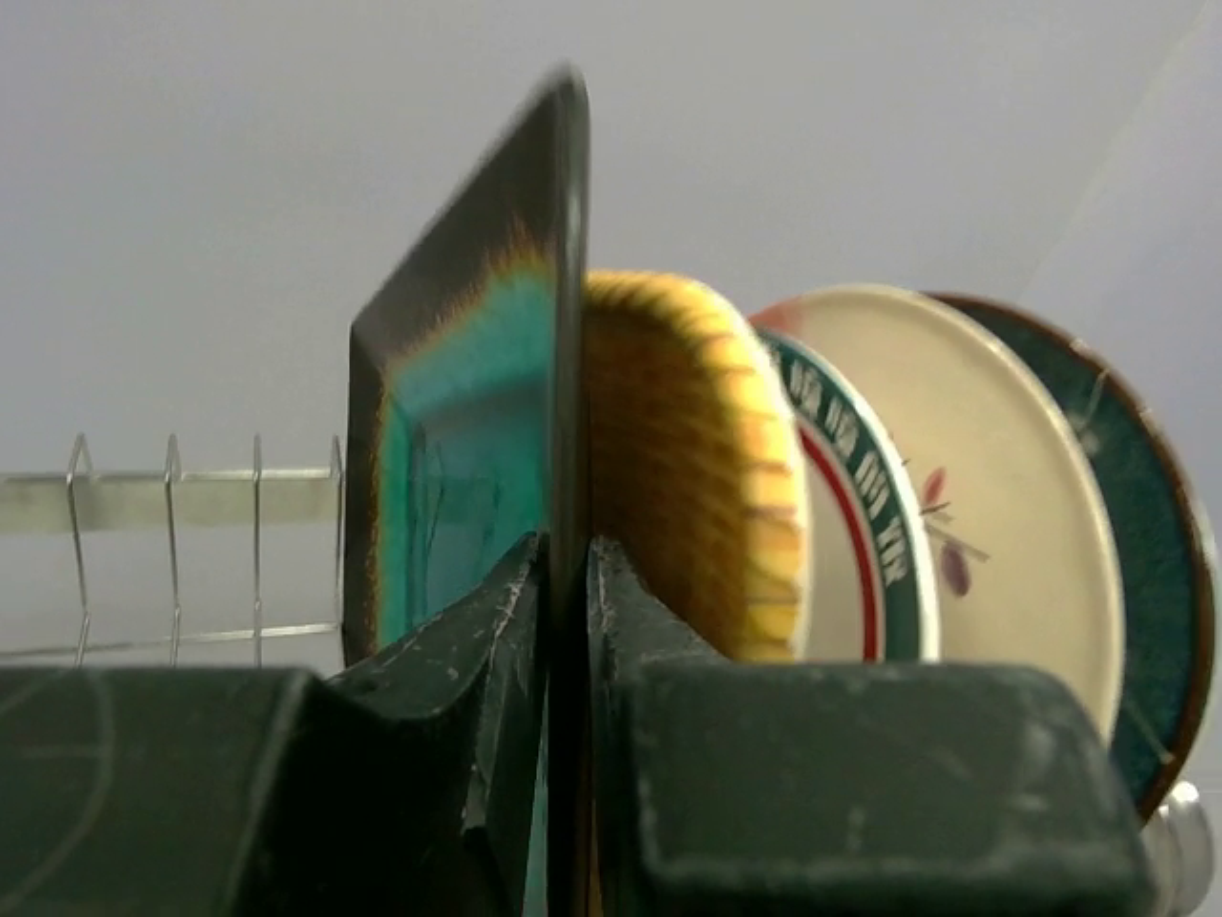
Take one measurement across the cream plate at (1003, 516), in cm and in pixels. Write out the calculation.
Physical size ≈ 14.0 cm
Edge pixels: (868, 286), (1110, 732)
Size in the image = √((1110 - 868)² + (732 - 286)²) = 507 px
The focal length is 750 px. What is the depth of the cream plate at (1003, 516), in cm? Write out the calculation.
Distance = focal length · physical size / size in the image = 750 · 14.0 / 507 = 20.7 cm
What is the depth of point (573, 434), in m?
0.127
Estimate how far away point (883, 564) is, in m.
0.179
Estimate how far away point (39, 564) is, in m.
0.417
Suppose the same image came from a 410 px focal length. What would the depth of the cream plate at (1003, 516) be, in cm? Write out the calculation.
Distance = focal length · physical size / size in the image = 410 · 14.0 / 507 = 11.3 cm
